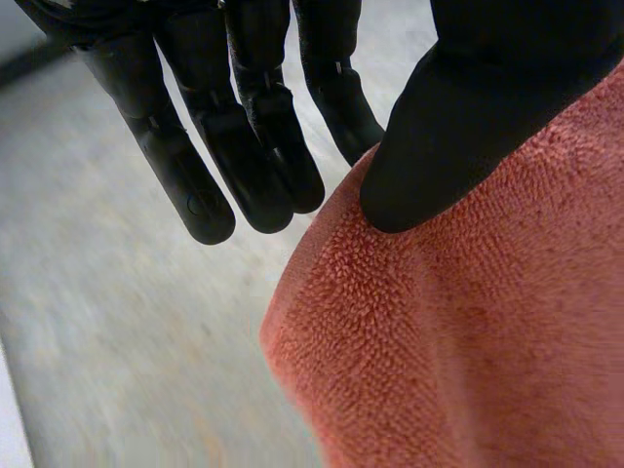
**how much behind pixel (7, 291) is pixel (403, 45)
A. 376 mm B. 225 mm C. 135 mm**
B

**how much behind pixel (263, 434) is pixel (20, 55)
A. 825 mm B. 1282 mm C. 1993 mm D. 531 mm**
D

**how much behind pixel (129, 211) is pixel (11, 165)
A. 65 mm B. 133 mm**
B

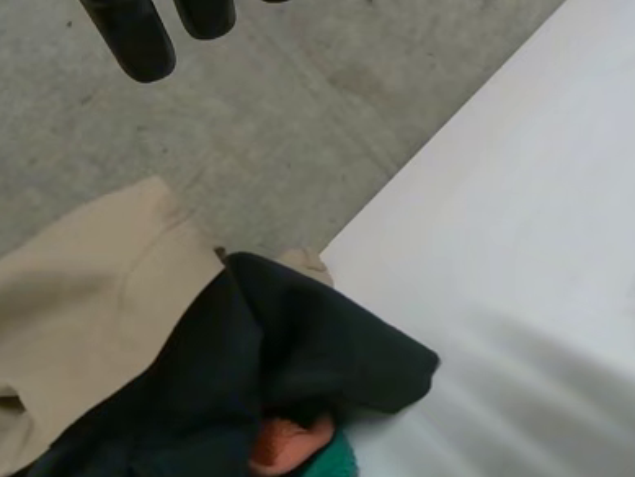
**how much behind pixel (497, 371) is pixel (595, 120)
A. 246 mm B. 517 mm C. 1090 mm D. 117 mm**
D

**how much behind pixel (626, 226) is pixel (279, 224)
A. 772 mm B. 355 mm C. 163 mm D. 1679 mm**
B

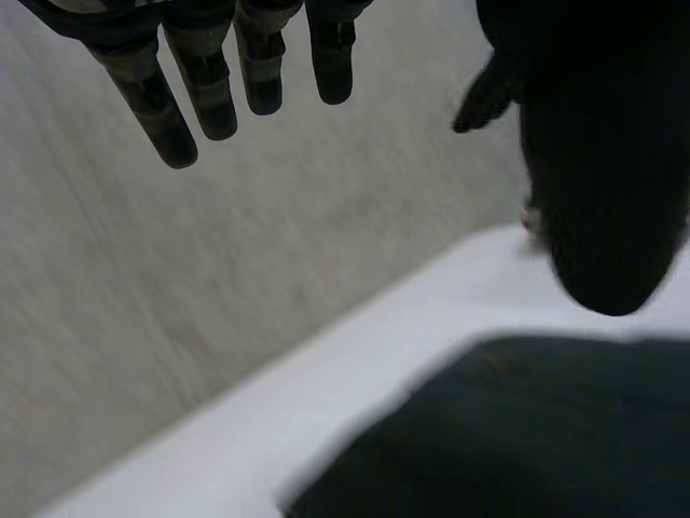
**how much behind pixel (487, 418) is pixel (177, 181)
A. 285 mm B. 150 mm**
A

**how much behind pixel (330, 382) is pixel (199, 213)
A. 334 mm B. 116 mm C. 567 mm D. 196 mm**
B

